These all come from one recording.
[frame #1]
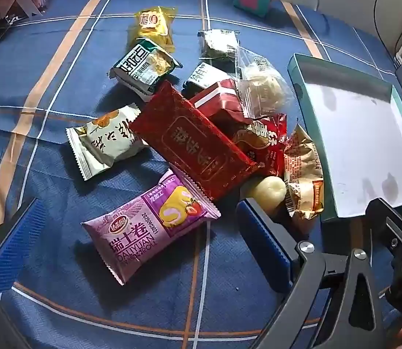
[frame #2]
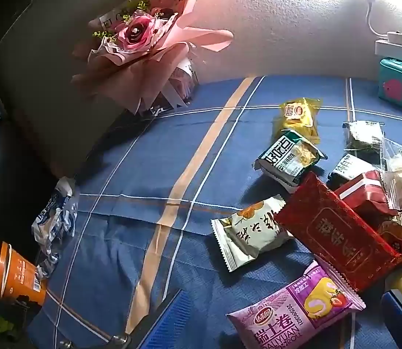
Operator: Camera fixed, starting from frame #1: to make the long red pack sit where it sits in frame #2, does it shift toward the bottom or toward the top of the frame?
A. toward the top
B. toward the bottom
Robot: B
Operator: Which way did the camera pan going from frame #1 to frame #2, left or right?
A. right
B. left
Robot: B
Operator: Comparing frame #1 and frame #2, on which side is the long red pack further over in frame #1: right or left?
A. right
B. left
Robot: B
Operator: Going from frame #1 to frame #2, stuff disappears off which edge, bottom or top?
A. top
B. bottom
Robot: B
